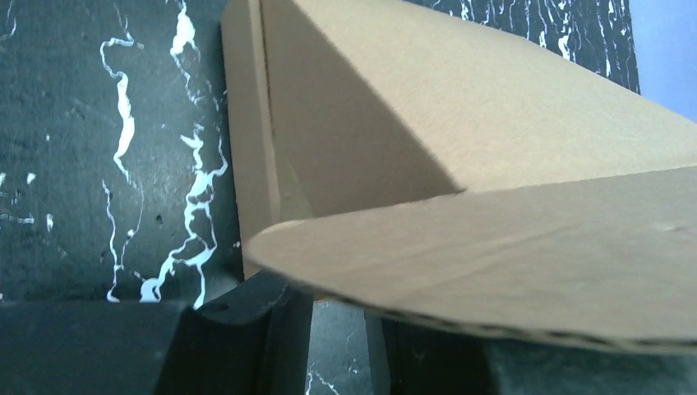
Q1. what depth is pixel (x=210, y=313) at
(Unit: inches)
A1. 2.9 inches

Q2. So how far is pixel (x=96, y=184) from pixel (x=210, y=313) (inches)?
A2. 6.4 inches

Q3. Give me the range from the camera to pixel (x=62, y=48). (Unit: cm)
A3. 19.0 centimetres

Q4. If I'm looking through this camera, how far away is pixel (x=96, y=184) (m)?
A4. 0.192 metres

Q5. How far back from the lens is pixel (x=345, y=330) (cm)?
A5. 26.4 centimetres

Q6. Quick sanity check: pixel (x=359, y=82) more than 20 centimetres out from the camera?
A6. no

